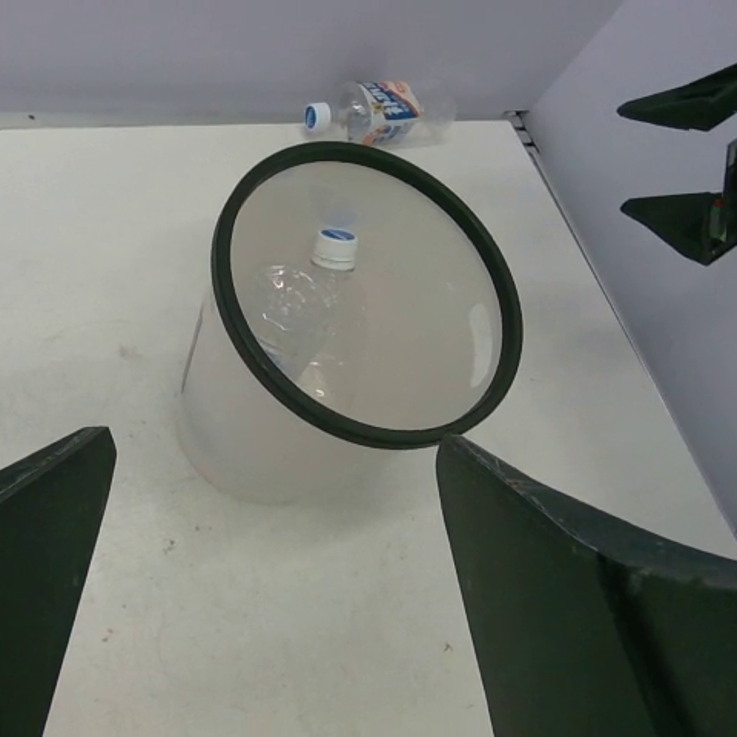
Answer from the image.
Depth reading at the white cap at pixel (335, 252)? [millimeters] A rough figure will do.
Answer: Approximately 427 mm.
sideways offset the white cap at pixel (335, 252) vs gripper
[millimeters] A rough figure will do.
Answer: Roughly 31 mm to the right.
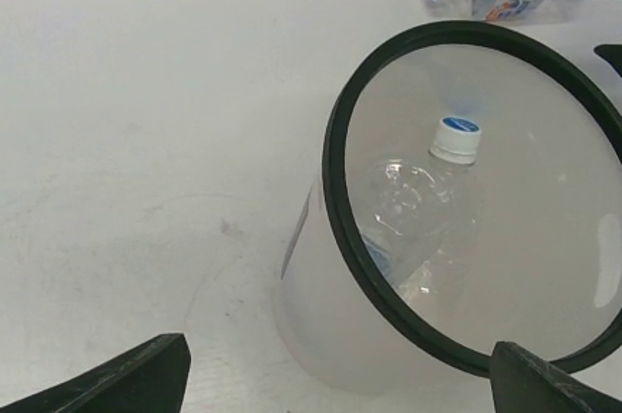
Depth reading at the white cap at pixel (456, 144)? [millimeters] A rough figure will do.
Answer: Approximately 364 mm.
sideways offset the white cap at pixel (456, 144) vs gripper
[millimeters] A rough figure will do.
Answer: Roughly 66 mm to the right.
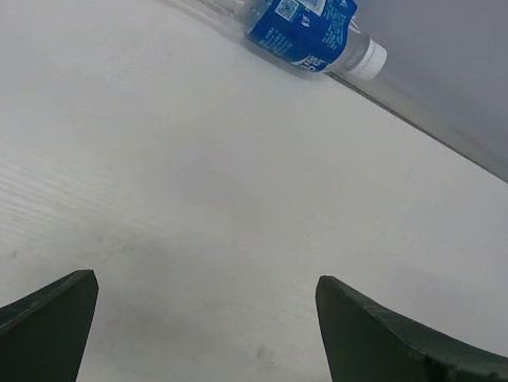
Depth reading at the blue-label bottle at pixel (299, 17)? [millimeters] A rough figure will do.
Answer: Approximately 308 mm.
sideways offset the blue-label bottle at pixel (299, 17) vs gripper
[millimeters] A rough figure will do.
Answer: Roughly 62 mm to the right.
